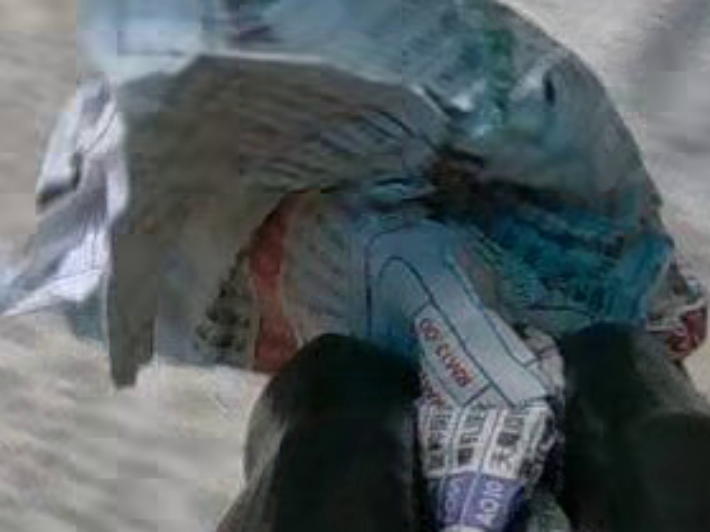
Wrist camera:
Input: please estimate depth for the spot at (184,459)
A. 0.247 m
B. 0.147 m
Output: B
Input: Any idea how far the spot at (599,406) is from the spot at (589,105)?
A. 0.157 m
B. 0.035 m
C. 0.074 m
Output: B
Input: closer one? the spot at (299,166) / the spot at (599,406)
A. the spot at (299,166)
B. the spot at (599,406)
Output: B
